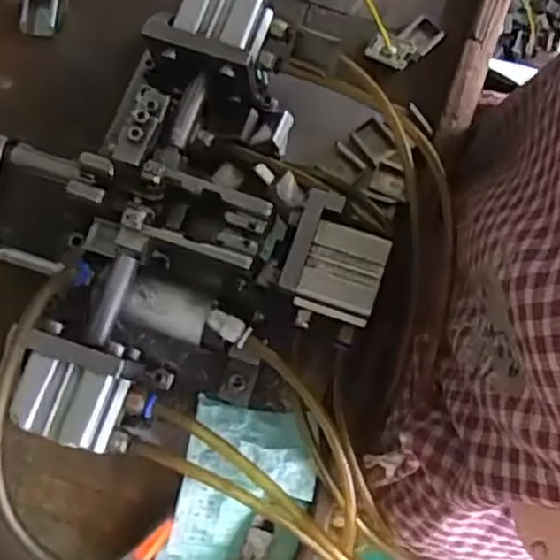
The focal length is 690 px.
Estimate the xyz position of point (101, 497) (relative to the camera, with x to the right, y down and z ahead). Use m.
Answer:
(-0.123, 0.150, 0.500)

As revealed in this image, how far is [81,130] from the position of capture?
1.812ft

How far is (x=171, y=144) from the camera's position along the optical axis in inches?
18.36

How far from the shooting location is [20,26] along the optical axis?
0.557 m

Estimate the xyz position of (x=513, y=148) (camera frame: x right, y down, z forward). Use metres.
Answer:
(0.132, -0.074, 0.375)

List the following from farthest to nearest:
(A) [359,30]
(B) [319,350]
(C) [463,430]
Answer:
(A) [359,30], (B) [319,350], (C) [463,430]

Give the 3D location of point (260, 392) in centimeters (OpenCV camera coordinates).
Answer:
(-1.3, 7.7, 48.7)

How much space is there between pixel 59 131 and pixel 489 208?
1.169 ft

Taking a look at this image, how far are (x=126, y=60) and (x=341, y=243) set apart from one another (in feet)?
0.835

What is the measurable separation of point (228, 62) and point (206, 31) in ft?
0.091

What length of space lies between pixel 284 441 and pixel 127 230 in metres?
0.174

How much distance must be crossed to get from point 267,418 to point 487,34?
1.114 ft

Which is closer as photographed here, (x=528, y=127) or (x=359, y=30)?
(x=528, y=127)

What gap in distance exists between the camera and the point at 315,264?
448mm

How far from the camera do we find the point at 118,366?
1.391 ft

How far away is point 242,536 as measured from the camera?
1.610 feet

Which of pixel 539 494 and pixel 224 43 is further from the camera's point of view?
pixel 224 43

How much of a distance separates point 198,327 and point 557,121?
0.261m

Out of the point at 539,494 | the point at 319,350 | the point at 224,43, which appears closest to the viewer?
the point at 539,494

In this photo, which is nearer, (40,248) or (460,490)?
(460,490)

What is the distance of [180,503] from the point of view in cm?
47.3

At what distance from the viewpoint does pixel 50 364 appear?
1.390ft

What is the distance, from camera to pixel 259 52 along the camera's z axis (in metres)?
0.475
